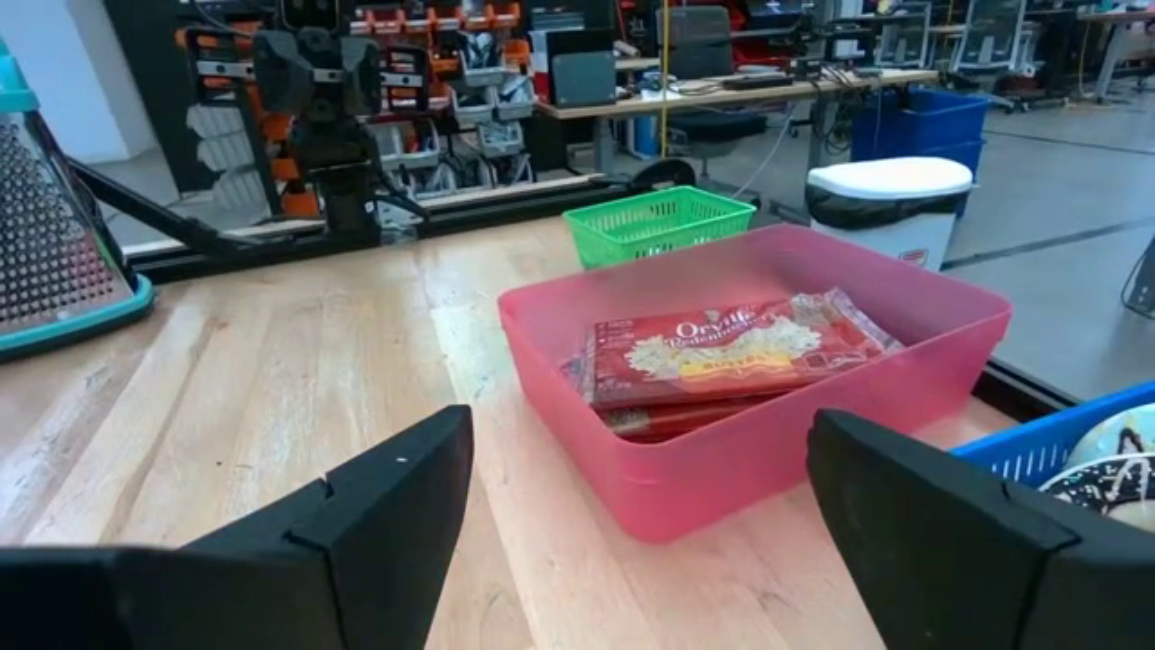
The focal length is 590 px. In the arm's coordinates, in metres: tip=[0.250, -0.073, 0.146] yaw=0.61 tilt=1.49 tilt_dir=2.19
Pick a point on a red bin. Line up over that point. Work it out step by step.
Red bin: at (758, 464)
Spot straight below the gripper: below the image
Offset right in the image ≈ 0.066 m
Offset up in the image ≈ 0.132 m
Image right, in the arm's axes = (cos(yaw), sin(yaw)) = (cos(0.61), sin(0.61)) = (0.820, 0.573)
Image up, in the arm's axes = (-sin(yaw), cos(yaw)) = (-0.573, 0.820)
Move = offset right × image right + offset up × image up = 0.066 × (0.820, 0.573) + 0.132 × (-0.573, 0.820) = (-0.022, 0.146) m
Target = tip + move = (0.250, -0.073) + (-0.022, 0.146) = (0.228, 0.073) m
Distance to move = √((-0.022)² + 0.146²) = 0.148 m
Already lined up (within 0.02 m)? 0.148 ≥ 0.02, so no
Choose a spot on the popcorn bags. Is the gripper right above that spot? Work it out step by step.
Popcorn bags: at (733, 352)
Spot straight below the gripper: below the image
Offset right in the image ≈ 0.071 m
Offset up in the image ≈ 0.211 m
Image right, in the arm's axes = (cos(yaw), sin(yaw)) = (cos(0.61), sin(0.61)) = (0.820, 0.573)
Image up, in the arm's axes = (-sin(yaw), cos(yaw)) = (-0.573, 0.820)
Move = offset right × image right + offset up × image up = 0.071 × (0.820, 0.573) + 0.211 × (-0.573, 0.820) = (-0.063, 0.214) m
Target = tip + move = (0.250, -0.073) + (-0.063, 0.214) = (0.187, 0.141) m
Distance to move = √((-0.063)² + 0.214²) = 0.223 m
Lined up (within 0.02 m)? 0.223 ≥ 0.02, so no
